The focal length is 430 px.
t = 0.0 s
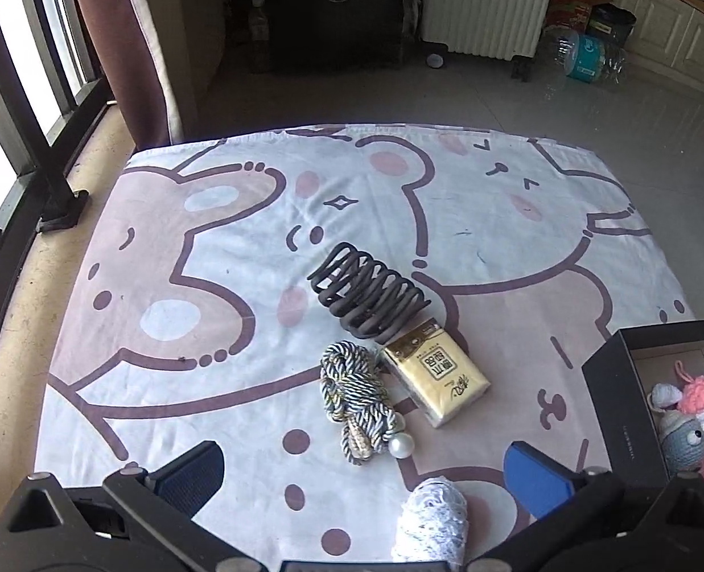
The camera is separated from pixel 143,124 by 57.7 centimetres.
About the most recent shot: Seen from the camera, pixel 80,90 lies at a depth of 62.3 centimetres.
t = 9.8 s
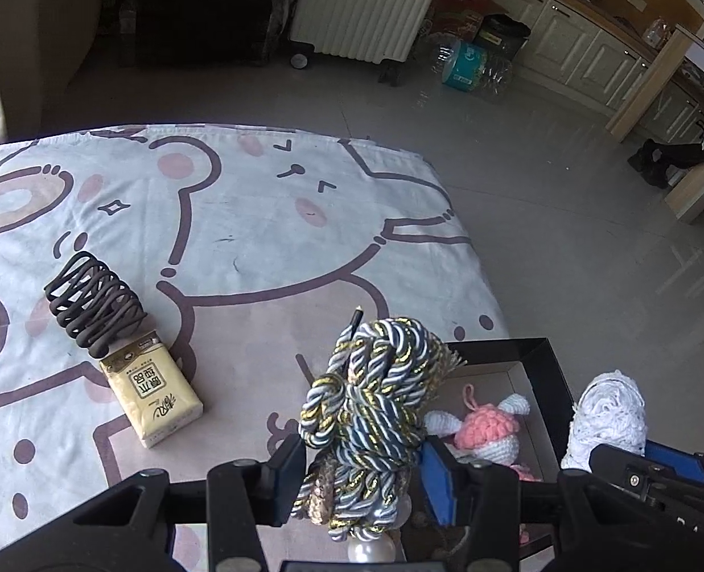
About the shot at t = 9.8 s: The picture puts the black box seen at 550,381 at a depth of 36.0 centimetres.
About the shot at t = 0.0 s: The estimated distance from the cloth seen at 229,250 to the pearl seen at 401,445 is 26.8 centimetres.
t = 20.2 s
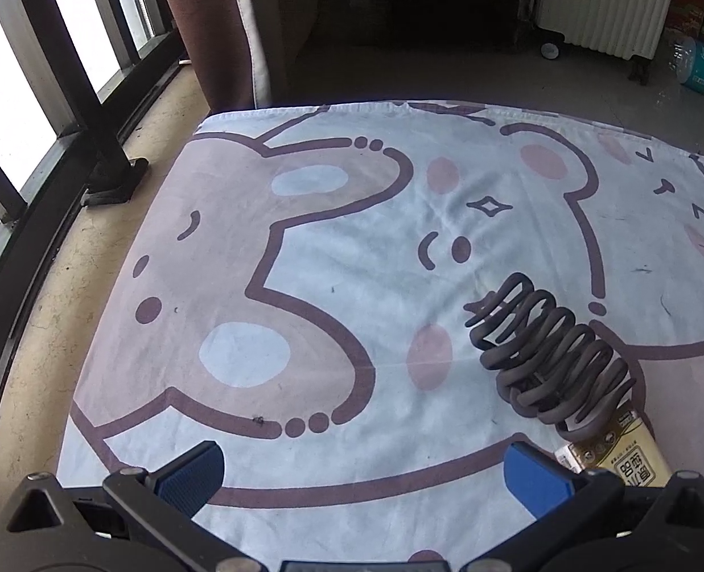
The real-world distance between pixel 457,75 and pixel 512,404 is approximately 80.8 centimetres.
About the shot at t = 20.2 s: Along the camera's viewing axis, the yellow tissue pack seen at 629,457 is 18.3 centimetres out.
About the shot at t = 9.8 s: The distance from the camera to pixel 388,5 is 99.1 centimetres.
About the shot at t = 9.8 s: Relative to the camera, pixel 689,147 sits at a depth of 135.6 centimetres.
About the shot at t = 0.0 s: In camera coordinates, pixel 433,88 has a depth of 103.5 centimetres.
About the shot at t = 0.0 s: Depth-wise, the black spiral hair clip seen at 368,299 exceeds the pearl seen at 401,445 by 5.8 centimetres.
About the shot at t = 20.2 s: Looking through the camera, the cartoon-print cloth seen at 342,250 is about 31.5 centimetres away.
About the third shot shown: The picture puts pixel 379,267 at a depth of 30.3 centimetres.
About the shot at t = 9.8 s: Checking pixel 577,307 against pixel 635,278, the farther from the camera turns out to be pixel 635,278.
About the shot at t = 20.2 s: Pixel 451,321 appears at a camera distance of 27.2 centimetres.
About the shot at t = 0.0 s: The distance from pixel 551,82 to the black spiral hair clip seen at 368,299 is 124.2 centimetres.
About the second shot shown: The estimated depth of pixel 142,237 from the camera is 39.6 centimetres.
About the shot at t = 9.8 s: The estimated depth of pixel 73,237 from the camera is 37.5 centimetres.
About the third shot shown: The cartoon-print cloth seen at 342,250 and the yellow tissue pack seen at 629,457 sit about 23.7 centimetres from each other.
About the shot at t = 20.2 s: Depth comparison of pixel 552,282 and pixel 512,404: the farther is pixel 552,282.
